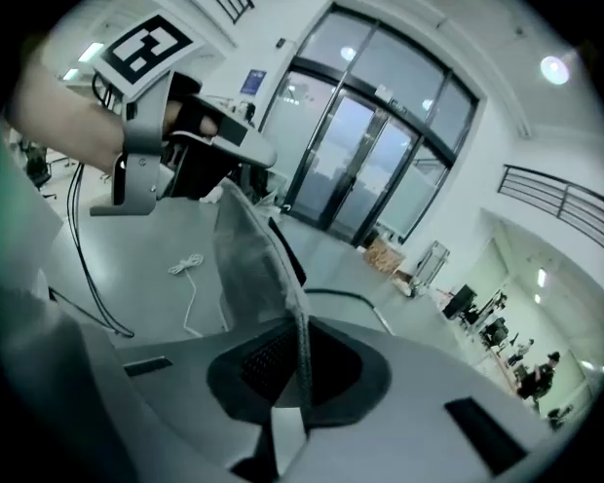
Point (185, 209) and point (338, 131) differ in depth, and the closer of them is point (185, 209).
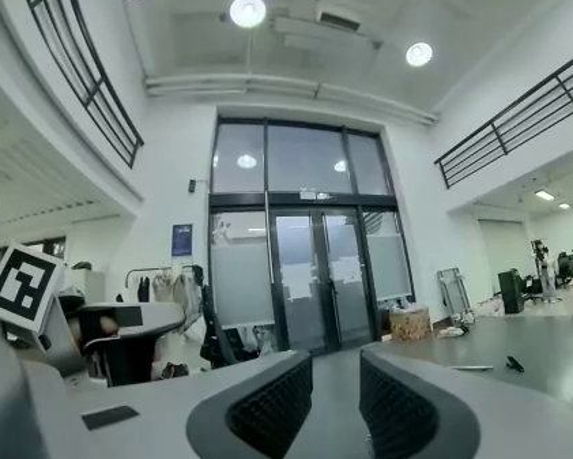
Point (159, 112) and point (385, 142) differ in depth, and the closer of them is point (159, 112).
